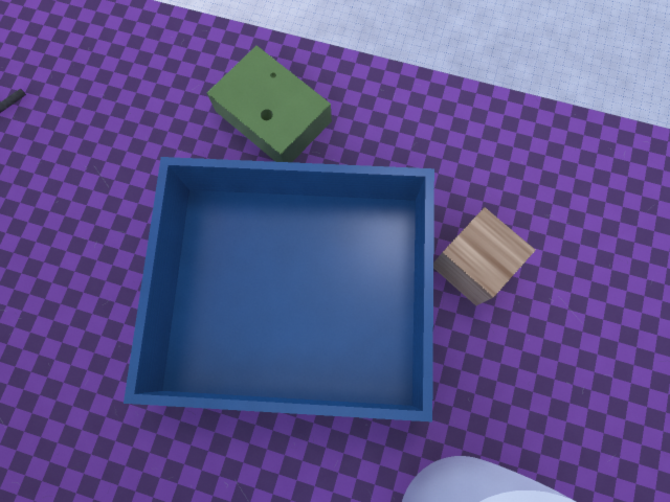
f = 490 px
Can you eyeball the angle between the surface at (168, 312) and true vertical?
1 deg
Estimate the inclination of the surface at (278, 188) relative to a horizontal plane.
89 deg
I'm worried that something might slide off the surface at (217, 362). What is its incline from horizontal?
0 deg
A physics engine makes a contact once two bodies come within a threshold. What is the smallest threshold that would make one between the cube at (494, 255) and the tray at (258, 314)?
7 mm
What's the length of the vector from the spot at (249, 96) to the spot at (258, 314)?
152 mm
